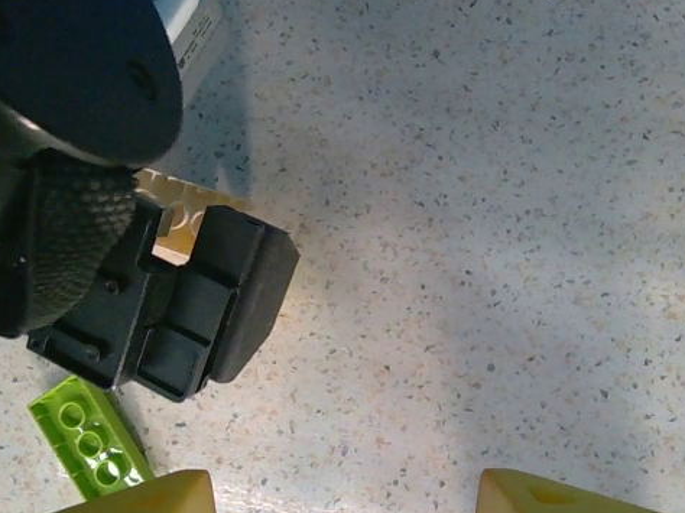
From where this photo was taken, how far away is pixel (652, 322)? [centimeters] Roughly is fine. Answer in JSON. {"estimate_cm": 25}
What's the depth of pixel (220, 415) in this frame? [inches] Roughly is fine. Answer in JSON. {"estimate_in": 10}
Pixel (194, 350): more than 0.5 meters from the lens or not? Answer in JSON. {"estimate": false}
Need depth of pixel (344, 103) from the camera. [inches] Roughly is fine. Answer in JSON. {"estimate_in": 10}
